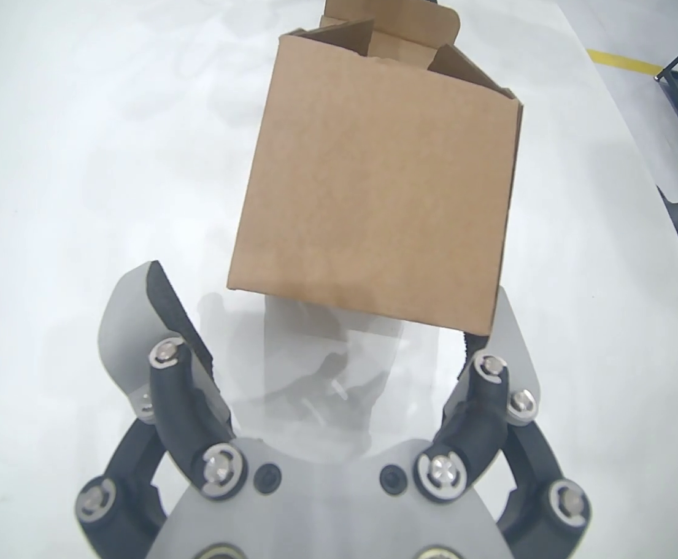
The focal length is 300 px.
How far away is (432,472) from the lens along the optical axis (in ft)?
0.19

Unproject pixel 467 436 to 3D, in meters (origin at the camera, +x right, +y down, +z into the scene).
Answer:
(0.029, 0.036, 0.066)

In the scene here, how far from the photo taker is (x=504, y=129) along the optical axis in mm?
87

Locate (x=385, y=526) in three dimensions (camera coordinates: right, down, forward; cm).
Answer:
(0.8, 4.4, 5.1)

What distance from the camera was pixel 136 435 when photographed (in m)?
0.08

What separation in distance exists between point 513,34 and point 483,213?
0.34 metres

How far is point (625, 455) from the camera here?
16.4cm

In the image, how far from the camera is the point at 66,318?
0.14m

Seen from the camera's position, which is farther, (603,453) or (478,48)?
(478,48)

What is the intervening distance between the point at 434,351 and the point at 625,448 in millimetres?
134

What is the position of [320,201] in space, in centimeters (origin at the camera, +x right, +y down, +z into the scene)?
(-0.5, -2.1, 8.0)

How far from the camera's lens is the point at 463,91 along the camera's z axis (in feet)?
0.28

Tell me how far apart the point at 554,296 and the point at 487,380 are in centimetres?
15.3

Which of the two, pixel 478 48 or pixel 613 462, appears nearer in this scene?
pixel 613 462

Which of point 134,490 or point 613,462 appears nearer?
point 134,490

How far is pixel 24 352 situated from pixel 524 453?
0.688ft

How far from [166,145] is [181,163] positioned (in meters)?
0.02

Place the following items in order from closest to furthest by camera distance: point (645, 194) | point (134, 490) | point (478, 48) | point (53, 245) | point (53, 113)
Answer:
1. point (134, 490)
2. point (53, 245)
3. point (53, 113)
4. point (645, 194)
5. point (478, 48)

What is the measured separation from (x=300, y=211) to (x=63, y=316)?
0.15 meters

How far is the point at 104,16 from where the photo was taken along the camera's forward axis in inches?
8.05

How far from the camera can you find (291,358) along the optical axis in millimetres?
152

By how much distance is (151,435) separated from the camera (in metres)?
0.08

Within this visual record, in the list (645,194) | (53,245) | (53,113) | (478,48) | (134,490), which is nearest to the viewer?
(134,490)
